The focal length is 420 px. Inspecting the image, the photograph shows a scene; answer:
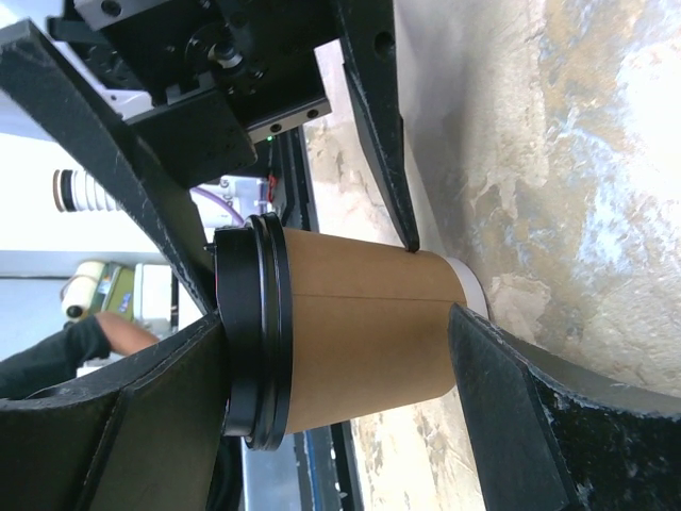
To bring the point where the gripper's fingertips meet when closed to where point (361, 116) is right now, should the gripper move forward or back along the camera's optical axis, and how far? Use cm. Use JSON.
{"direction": "forward", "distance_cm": 1.9}

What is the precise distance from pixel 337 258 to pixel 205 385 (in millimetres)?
64

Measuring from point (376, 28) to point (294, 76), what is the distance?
6.4cm

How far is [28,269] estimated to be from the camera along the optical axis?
8.161 feet

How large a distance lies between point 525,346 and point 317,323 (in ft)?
0.205

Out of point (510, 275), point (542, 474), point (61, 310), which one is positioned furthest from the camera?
point (61, 310)

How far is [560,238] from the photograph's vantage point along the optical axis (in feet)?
0.450

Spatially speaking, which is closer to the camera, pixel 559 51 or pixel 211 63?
pixel 559 51

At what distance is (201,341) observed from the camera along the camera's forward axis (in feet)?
0.352

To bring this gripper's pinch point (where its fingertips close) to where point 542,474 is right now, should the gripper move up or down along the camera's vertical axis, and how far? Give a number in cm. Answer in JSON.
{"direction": "down", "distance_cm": 2.1}

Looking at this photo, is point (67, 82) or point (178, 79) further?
point (178, 79)

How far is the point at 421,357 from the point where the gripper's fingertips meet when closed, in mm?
33

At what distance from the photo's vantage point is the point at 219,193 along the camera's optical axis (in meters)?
0.708

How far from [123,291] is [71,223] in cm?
49.8

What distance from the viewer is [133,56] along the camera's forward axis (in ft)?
0.539

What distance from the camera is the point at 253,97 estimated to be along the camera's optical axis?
20.2 cm

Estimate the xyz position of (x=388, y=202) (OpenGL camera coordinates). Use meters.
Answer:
(0.017, 0.025, -0.178)

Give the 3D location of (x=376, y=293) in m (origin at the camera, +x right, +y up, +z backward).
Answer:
(0.010, -0.011, -0.149)

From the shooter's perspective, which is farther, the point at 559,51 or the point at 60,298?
the point at 60,298

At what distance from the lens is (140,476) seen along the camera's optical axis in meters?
0.076

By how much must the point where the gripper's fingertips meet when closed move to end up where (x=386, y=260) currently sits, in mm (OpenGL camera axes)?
(16, 19, -13)

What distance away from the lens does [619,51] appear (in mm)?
118

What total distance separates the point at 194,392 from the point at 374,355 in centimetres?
6.3

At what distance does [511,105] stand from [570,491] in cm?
13.4

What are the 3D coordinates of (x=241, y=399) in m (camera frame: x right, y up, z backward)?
(-0.033, -0.042, -0.129)

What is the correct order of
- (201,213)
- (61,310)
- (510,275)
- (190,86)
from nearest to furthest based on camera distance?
1. (510,275)
2. (190,86)
3. (201,213)
4. (61,310)

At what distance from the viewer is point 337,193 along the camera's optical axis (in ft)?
1.115
